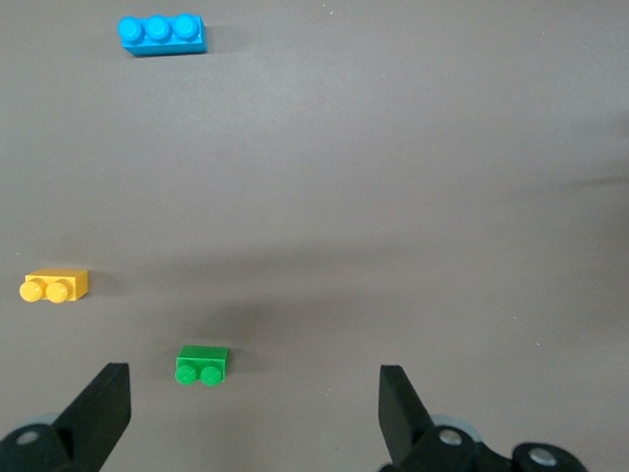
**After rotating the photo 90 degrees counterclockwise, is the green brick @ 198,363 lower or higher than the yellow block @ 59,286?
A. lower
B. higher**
B

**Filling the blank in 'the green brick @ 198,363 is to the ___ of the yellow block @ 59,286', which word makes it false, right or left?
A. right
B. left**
B

